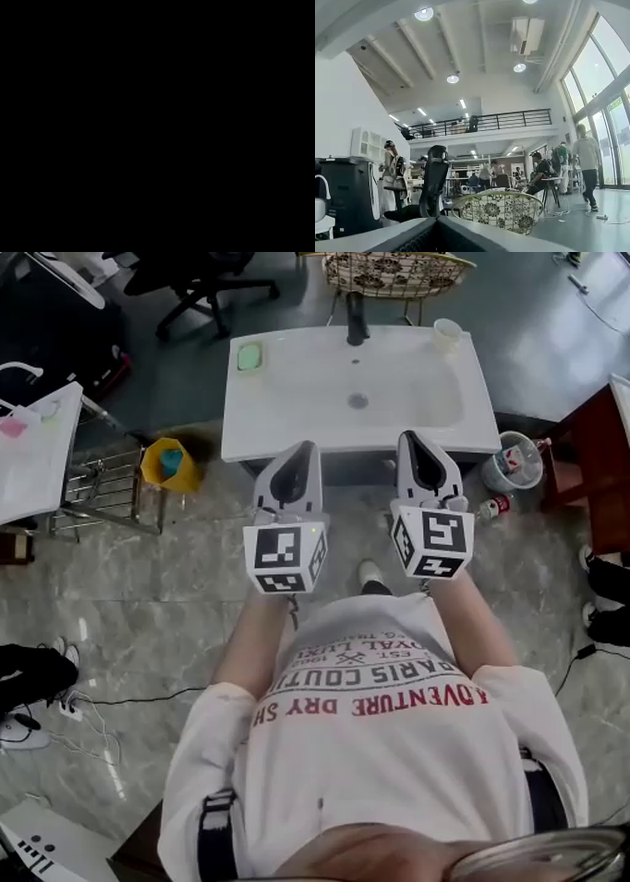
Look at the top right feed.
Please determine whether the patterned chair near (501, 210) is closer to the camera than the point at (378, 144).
yes

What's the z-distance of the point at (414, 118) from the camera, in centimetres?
about 689.6 cm

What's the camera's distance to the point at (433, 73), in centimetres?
about 665.4 cm

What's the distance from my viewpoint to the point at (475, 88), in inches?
about 262.6 in

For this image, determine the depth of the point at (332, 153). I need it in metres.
about 1.642 m

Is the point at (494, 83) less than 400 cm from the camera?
no

